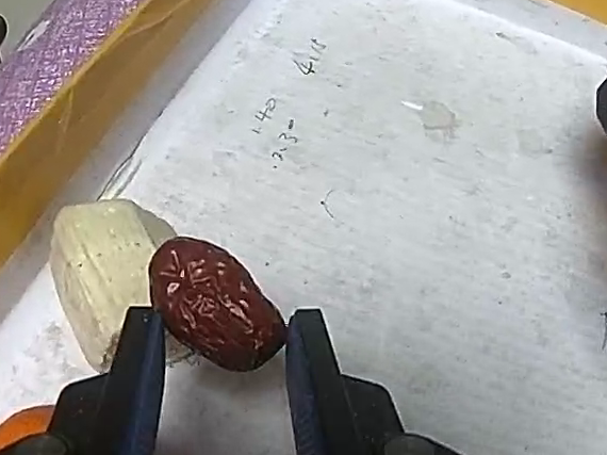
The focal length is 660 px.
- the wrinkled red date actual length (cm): 3
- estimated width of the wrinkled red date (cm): 2
